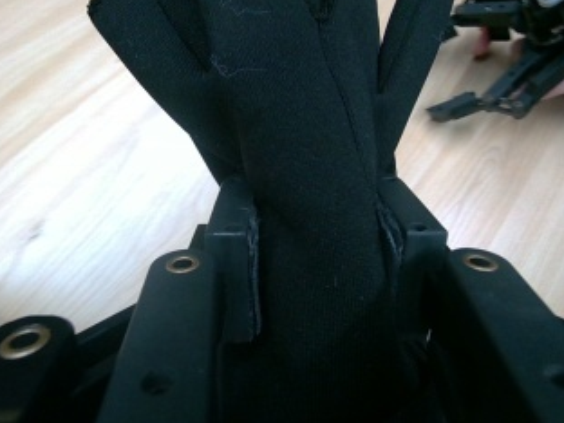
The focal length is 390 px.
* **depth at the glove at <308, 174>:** 0.087m
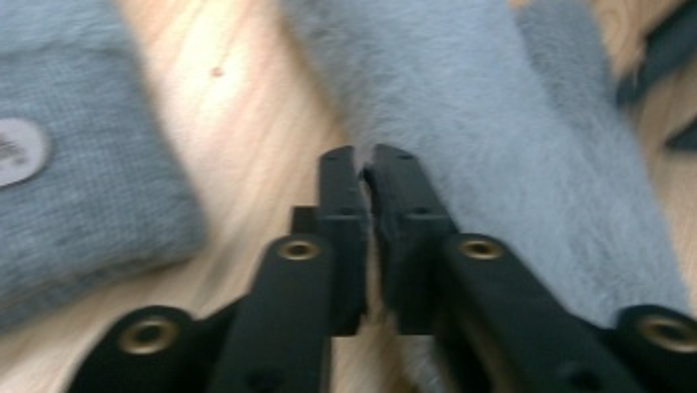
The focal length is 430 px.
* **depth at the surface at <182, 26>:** 0.152m
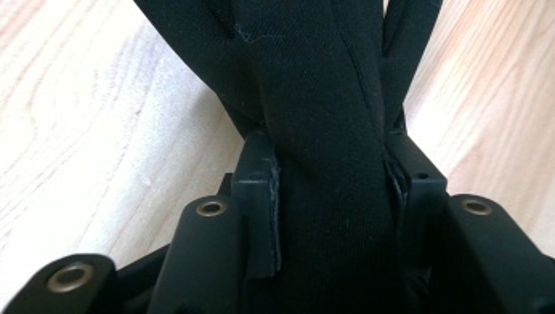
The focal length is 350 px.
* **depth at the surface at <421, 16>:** 0.100m
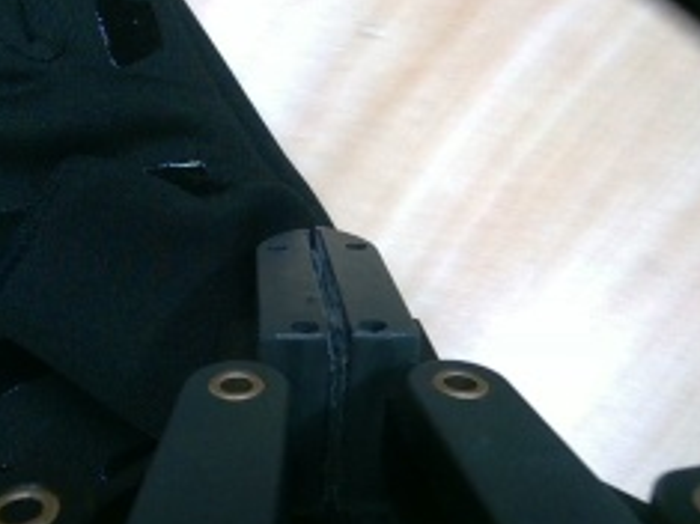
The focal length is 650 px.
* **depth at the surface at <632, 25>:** 0.167m
